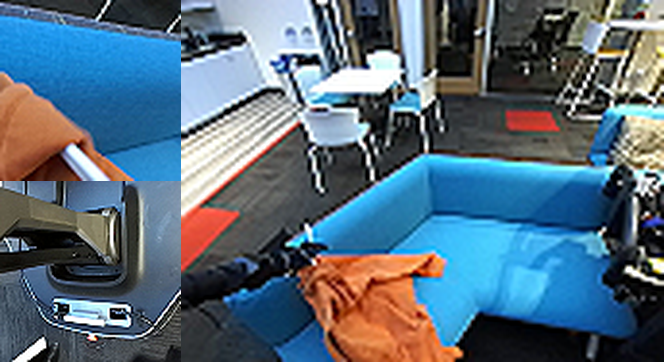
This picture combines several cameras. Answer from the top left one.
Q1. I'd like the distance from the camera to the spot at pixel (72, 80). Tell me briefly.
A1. Around 32.8 cm.

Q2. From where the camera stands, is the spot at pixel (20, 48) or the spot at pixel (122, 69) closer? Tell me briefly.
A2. The spot at pixel (20, 48), it seems.

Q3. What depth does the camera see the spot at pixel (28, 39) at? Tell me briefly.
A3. The spot at pixel (28, 39) sits about 27.8 cm away.

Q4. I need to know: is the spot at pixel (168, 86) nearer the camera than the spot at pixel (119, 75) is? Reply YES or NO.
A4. NO.

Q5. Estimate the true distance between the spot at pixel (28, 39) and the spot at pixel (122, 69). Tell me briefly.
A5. That's roughly 15.7 cm.

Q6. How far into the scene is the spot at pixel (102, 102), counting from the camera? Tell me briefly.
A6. About 39.6 cm from the camera.

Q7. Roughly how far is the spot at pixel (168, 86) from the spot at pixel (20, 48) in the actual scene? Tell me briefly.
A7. About 30.5 cm.

